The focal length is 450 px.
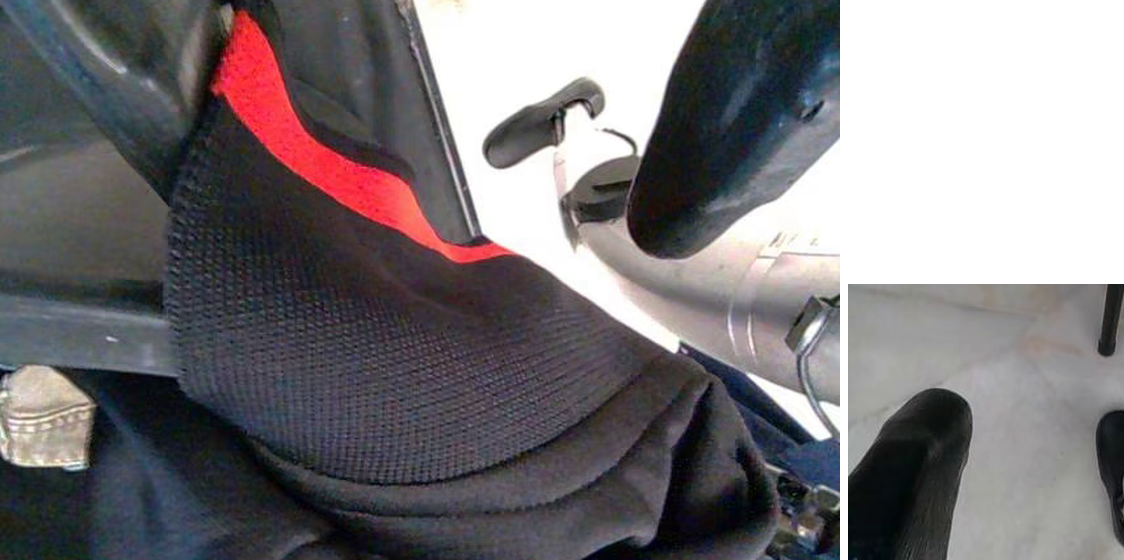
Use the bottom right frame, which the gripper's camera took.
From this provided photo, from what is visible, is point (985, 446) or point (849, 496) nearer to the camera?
point (849, 496)

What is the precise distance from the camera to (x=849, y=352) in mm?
685

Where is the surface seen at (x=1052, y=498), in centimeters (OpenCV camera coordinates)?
(9.3, 10.7, 63.4)

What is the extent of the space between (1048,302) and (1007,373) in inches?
4.54

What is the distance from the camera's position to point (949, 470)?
3.33 inches

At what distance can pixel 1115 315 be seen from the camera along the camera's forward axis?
0.536 meters

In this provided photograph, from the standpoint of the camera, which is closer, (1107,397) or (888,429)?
(888,429)

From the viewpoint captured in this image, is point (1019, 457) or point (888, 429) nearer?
point (888, 429)

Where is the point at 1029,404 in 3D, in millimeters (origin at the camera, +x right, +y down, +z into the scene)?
(62, -24, 639)

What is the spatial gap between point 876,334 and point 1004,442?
0.789 ft

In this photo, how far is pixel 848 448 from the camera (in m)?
0.691

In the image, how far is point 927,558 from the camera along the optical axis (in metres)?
0.074

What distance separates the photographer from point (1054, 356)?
2.067 feet

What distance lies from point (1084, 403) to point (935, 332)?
0.770 feet

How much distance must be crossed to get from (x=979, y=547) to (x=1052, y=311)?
34.5 centimetres

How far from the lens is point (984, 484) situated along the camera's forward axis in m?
0.653

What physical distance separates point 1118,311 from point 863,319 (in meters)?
0.365

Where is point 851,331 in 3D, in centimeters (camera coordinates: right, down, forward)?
(-19.0, -13.1, 68.3)

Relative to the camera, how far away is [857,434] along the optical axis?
0.687 metres

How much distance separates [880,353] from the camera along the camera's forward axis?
0.677 meters

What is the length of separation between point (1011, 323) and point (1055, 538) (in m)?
0.306
